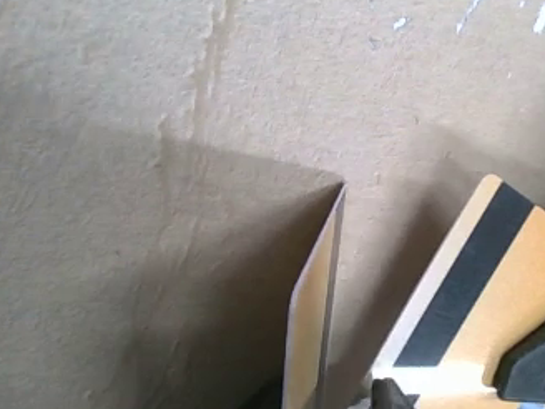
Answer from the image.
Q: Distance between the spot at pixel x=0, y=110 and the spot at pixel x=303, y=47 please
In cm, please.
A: 5.2 centimeters
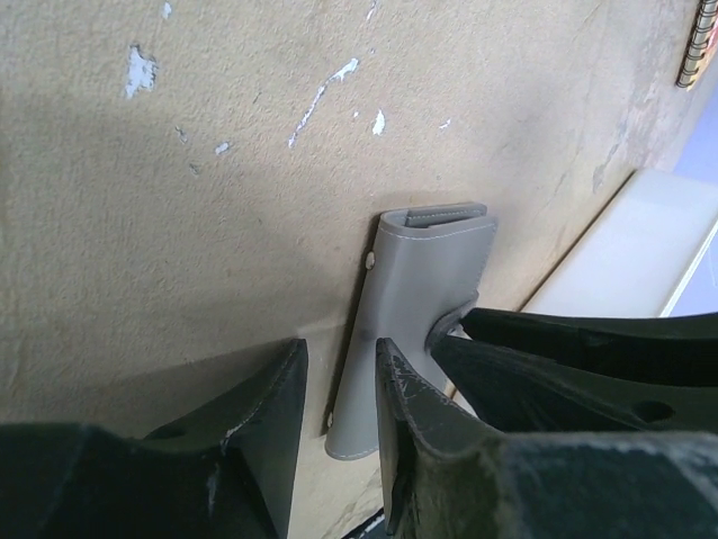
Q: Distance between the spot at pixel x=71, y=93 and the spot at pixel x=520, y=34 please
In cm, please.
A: 16.1 centimeters
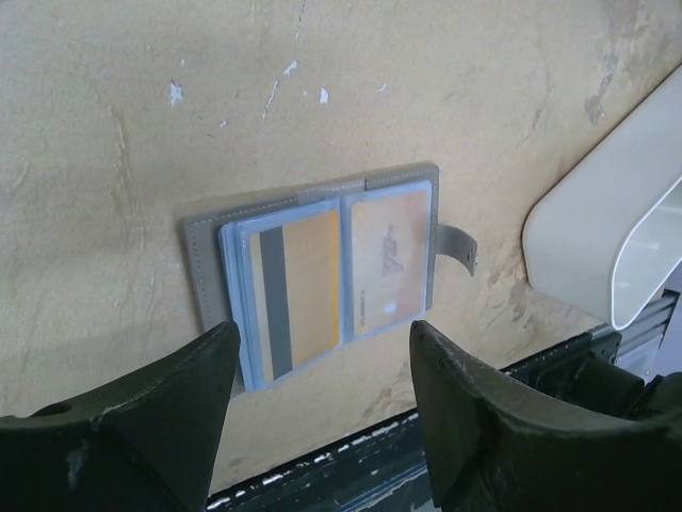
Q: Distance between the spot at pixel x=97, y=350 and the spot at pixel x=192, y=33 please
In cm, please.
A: 14.1 centimeters
